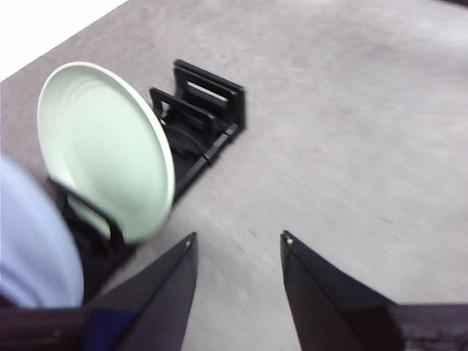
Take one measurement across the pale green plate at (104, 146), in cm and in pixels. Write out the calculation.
True size ≈ 18.6 cm
Edges: (42, 90), (171, 200)
Apparent size = sqrt((171 - 42)^2 + (200 - 90)^2) = 170 px
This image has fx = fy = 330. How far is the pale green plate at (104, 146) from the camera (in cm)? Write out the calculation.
Distance = focal length * true size / apparent size = 330 * 18.6 / 170 = 36.1 cm
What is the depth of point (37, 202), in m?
0.258
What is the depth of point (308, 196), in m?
0.436
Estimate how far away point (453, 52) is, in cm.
58.1
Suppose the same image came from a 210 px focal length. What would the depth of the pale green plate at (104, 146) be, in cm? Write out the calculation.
Distance = focal length * true size / apparent size = 210 * 18.6 / 170 = 23.0 cm
